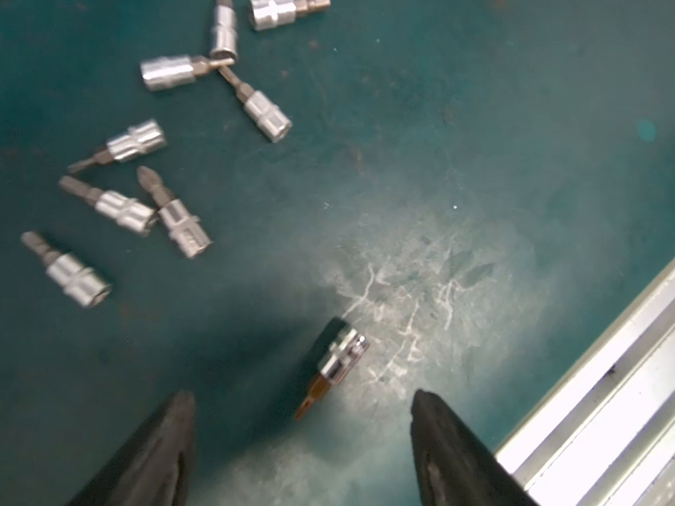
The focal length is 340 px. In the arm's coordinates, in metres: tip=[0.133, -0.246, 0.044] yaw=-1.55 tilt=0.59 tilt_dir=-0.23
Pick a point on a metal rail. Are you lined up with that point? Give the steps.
Metal rail: at (663, 347)
Where the gripper would land: (289, 373)
Gap right in the image: about 0.172 m
Gap up in the image: about 0.002 m
Image right, in the arm's axes = (cos(yaw), sin(yaw)) = (cos(-1.55), sin(-1.55)) = (0.021, -1.000)
Image up, in the arm's axes = (-sin(yaw), cos(yaw)) = (1.000, 0.021)
Move = gap right * image right + gap up * image up = 0.172 * (0.021, -1.000) + 0.002 * (1.000, 0.021) = (0.006, -0.172) m
Goal = tip + move = (0.133, -0.246) + (0.006, -0.172) = (0.139, -0.418) m
Length of the move = sqrt(0.006^2 + (-0.172)^2) = 0.172 m
Lined up (within 0.02 m)? 0.172 >= 0.02, so no
